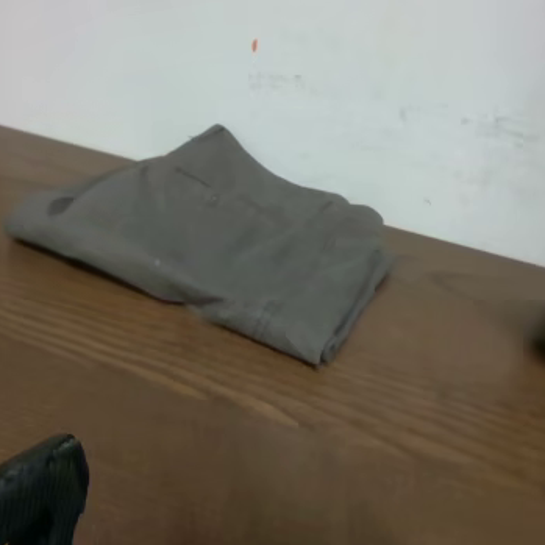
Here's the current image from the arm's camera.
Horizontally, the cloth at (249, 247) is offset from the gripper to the left.
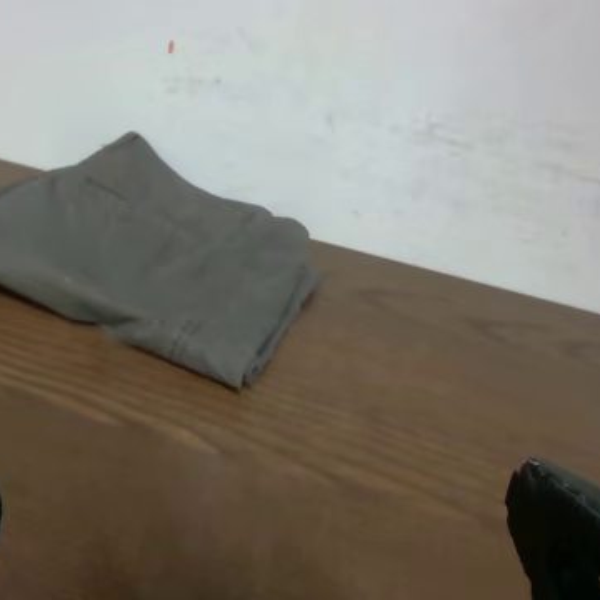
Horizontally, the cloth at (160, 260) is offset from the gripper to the left.
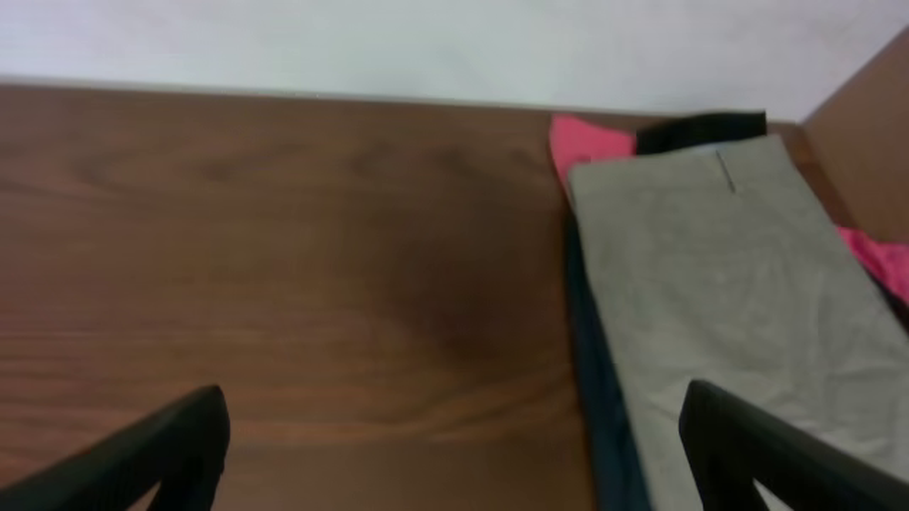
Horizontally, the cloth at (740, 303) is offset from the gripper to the right.
